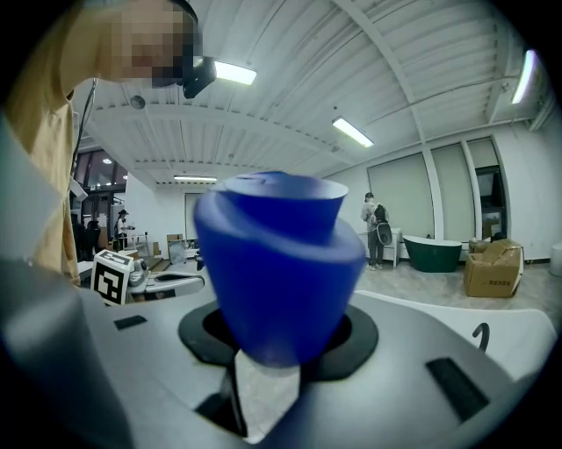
How far away does the spot at 346,182 sit from the point where this was shot (m)?
Answer: ~3.72 m
How far away does the spot at 373,256 sit from the point where this was shot (m)?
Answer: ~2.44 m
How far away does the spot at 398,184 sit from the point where this was shot (m)?
Answer: ~2.54 m
